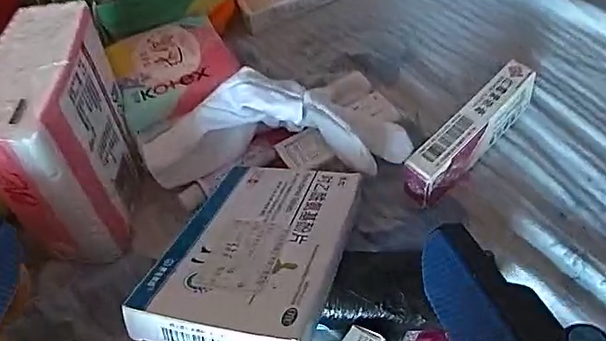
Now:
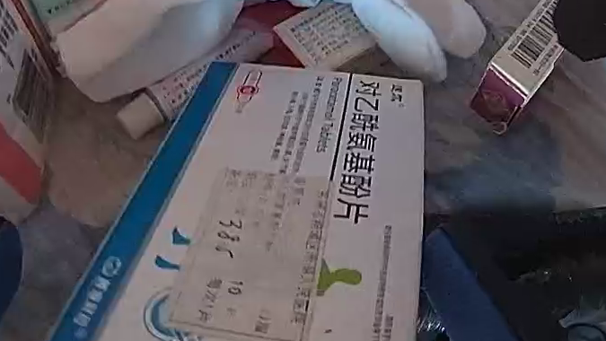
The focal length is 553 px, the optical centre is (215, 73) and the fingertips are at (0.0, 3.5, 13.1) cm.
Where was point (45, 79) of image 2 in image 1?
[133, 173]
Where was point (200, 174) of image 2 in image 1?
[220, 222]
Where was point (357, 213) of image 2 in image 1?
[301, 239]
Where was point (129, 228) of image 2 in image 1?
[179, 246]
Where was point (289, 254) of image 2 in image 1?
[261, 256]
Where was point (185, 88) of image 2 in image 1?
[218, 180]
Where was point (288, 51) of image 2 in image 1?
[281, 160]
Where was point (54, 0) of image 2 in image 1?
[140, 125]
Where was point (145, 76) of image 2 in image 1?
[195, 173]
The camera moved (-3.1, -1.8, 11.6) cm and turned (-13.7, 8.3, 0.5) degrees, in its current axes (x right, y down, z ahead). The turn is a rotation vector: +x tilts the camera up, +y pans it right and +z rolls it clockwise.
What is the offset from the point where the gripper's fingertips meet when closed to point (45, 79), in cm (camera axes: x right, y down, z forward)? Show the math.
In image 1: (133, 173)
Lens distortion: too large to triangulate
Depth by eye ~ 18.8 cm
Right of the camera ~ -6.0 cm
Down from the camera ~ 0.2 cm
From the fingertips = (right, down, depth) - fingertips = (-6.0, 0.2, 18.8) - (0.0, 3.5, 13.1) = (-6.0, -3.3, 5.7) cm
Would closing now pinch that exact spot? no
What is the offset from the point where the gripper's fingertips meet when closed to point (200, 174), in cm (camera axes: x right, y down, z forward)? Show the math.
In image 1: (220, 222)
Lens distortion: small
With the camera's turn undone = (220, 222) rotated by (13.7, -8.3, -0.5) degrees = (141, 87)
Disparity in y = 87 - 174 = -87 px
Pixels from centre = 87 - 73 = 14 px
Depth = (focal length * move down - pixels from centre * move ahead) / disparity = (553 * (-1.8) - 14 * 11.6) / (-87) = (-995.4 - 162.4) / (-87) = -1157.8 / (-87) = 13.3 cm
Right of the camera = (x - centre x) * depth / focal length = (200 - 215) * 13.3 / 553 = -0.4 cm
Down from the camera = (y - centre y) * depth / focal length = (174 - 73) * 13.3 / 553 = 2.4 cm
From the fingertips = (right, down, depth) - fingertips = (-0.4, 2.4, 13.3) - (0.0, 3.5, 13.1) = (-0.4, -1.1, 0.2) cm
Would closing now pinch that exact spot? maybe
